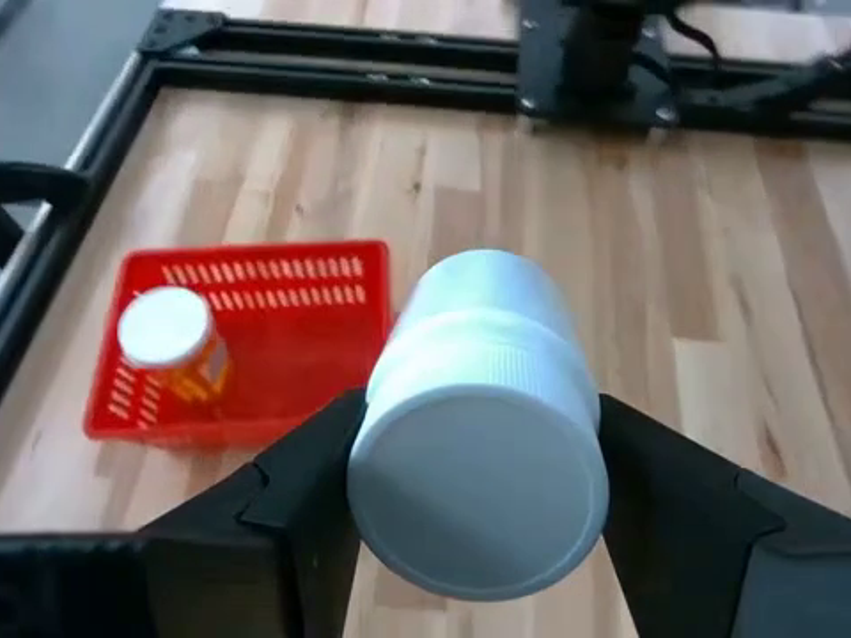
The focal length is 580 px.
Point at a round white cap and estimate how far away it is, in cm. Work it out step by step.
Position in the image: (167, 318)
Endpoints: (117, 327), (210, 327)
Span in pixels = 210 - 117 = 93 px
True span ~ 4.6 cm
Distance = focal length * true span / span in pixels = 580 * 4.6 / 93 = 28.7 cm
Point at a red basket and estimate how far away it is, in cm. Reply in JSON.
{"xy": [296, 295], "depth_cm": 35.9}
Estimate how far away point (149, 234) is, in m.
0.41
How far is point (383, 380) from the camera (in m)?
0.09
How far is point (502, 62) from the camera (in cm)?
49.7
